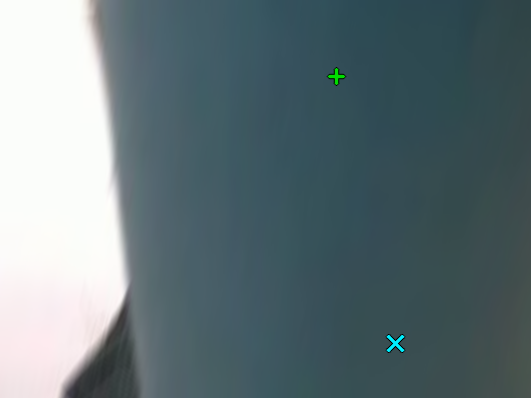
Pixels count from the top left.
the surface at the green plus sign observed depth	4.6 centimetres
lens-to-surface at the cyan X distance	5.1 centimetres
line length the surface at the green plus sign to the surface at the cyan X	2.1 centimetres
